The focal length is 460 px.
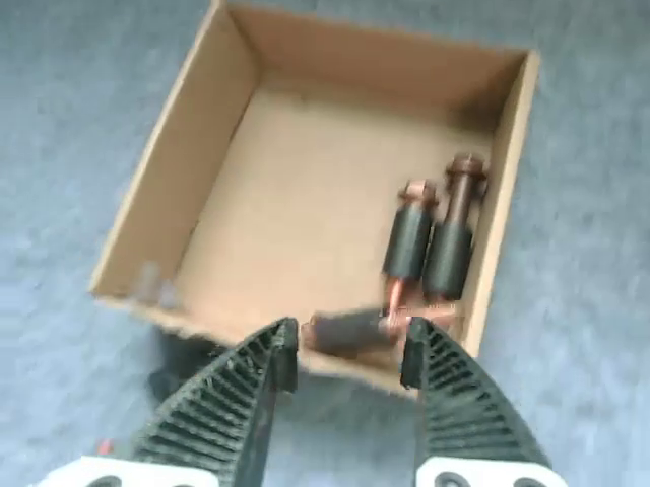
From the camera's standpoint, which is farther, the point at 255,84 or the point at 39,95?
the point at 39,95

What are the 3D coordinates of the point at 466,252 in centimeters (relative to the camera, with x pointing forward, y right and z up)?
(20.5, 5.8, -0.4)

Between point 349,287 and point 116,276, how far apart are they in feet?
0.34

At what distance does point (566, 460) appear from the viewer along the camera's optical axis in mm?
191

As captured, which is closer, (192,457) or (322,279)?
(192,457)

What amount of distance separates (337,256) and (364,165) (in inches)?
2.01

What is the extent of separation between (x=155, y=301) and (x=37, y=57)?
209 millimetres

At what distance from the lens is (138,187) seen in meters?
0.20

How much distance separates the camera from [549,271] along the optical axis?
0.21 m

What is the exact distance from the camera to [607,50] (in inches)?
9.62

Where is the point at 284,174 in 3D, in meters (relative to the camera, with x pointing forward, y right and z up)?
(0.247, -0.028, 0.038)

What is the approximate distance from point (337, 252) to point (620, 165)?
0.14m

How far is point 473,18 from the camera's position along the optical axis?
0.858 feet

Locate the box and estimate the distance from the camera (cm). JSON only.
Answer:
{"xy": [173, 182], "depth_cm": 21.7}

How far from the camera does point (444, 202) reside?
23.0 centimetres

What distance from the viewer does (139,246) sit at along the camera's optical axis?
8.12 inches

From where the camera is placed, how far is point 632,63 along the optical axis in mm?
240
